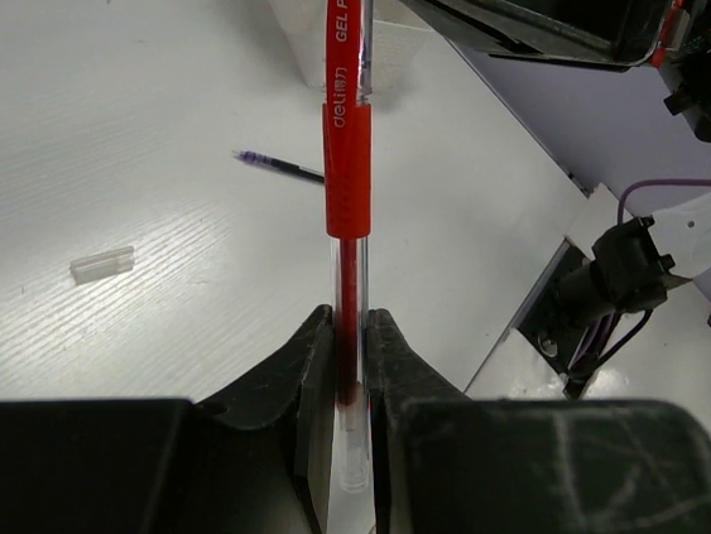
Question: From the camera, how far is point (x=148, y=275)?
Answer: 37.2cm from the camera.

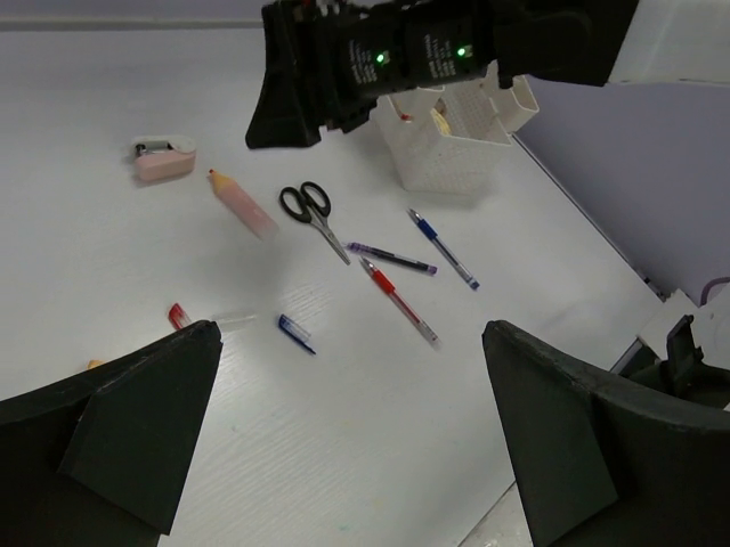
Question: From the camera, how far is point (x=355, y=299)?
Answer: 48.2cm from the camera.

